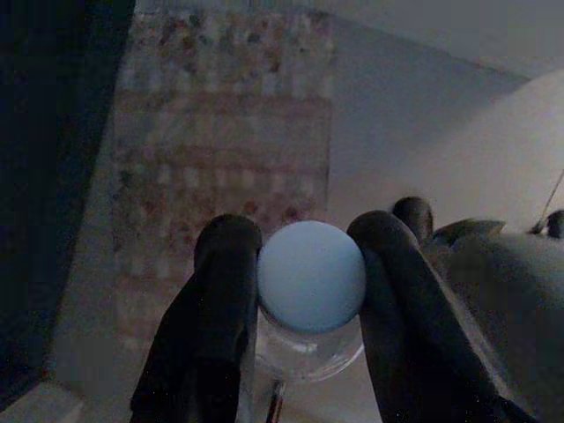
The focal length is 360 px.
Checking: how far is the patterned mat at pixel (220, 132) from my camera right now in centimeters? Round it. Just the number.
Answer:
65
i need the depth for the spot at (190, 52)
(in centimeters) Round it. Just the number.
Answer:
64
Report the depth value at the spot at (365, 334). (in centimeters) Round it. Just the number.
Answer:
9
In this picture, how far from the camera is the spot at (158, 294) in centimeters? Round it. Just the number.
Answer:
71
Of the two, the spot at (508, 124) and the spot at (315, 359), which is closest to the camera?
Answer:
spot at (315, 359)
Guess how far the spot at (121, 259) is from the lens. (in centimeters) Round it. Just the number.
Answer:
71
